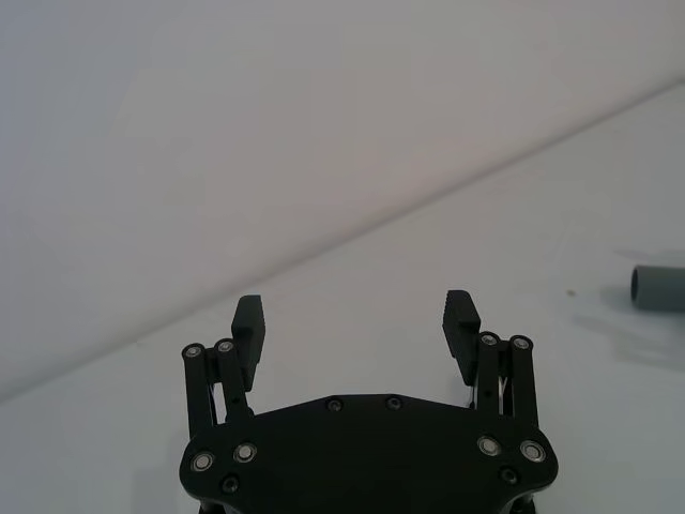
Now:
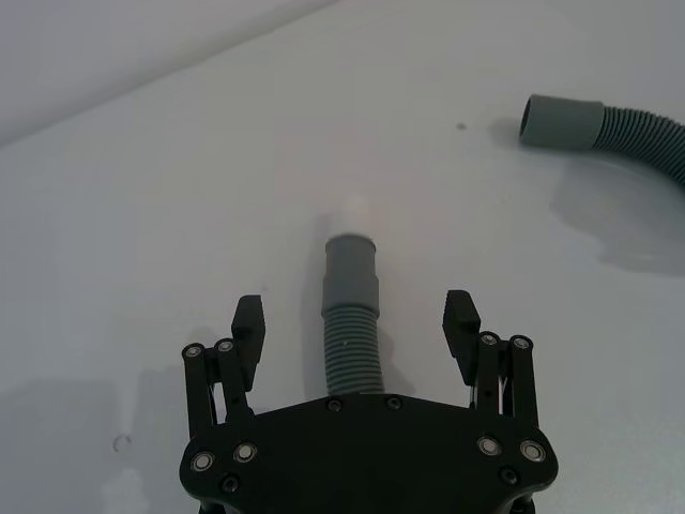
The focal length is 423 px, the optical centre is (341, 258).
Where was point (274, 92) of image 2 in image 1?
[399, 273]
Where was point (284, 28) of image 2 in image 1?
[400, 223]
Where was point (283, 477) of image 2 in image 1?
on the gripper
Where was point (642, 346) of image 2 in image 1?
out of view
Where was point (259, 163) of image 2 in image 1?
[394, 333]
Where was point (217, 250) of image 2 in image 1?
hidden
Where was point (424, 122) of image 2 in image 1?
[536, 292]
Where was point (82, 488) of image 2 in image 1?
out of view
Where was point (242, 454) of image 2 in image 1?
on the gripper
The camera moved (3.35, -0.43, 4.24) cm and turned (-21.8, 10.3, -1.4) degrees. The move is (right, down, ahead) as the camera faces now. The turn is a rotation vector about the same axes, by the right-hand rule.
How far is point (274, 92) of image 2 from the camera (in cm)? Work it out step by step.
Match in image 1: (399, 273)
Lens distortion: small
Without the rotation = (399, 273) rotated by (21.8, -10.3, 1.4) degrees = (325, 107)
Disparity in x = 325 - 274 = 51 px
Pixels from centre = 325 - 341 = -16 px
Depth = (focal length · move right - pixels from centre · move ahead) / disparity = (423 · 3.35 - (-16) · 4.24) / 51 = (1417.05 - (-67.84)) / 51 = 1484.89 / 51 = 29.1 cm
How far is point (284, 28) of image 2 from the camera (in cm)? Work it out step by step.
Match in image 1: (400, 223)
Lens distortion: small
Without the rotation = (400, 223) rotated by (21.8, -10.3, 1.4) degrees = (328, 48)
Disparity in x = 328 - 284 = 44 px
Pixels from centre = 328 - 341 = -13 px
Depth = (focal length · move right - pixels from centre · move ahead) / disparity = (423 · 3.35 - (-13) · 4.24) / 44 = (1417.05 - (-55.12)) / 44 = 1472.17 / 44 = 33.5 cm
